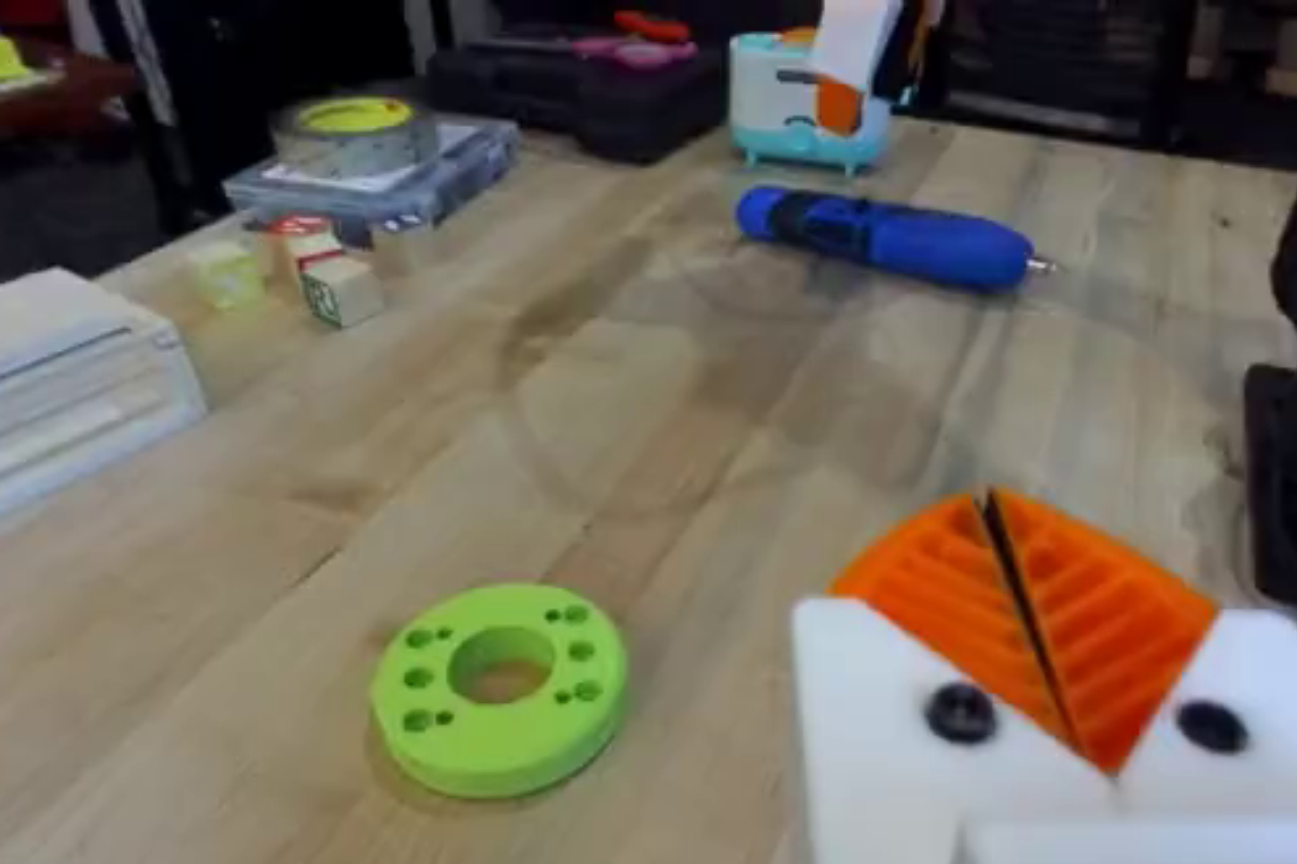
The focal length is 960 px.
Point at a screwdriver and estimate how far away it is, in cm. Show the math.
Pixel: (946, 248)
Edges: (739, 206), (1053, 269)
Apparent size = sqrt((1053 - 739)^2 + (269 - 206)^2) = 320 px
Real size: about 22.4 cm
Depth = focal length * real size / apparent size = 960 * 22.4 / 320 = 67.2 cm
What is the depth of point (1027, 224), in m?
0.73
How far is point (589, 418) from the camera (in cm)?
50.4
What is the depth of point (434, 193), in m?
0.68
